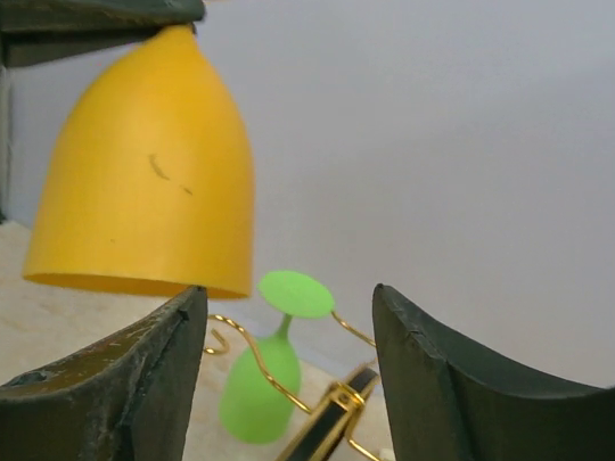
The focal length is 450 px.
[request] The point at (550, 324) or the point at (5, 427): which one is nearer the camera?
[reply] the point at (5, 427)
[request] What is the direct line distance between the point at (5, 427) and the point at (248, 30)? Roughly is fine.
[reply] 24 inches
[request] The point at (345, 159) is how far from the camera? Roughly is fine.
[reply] 24 inches
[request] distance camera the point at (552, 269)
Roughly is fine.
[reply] 23 inches
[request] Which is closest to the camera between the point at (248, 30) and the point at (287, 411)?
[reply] the point at (287, 411)
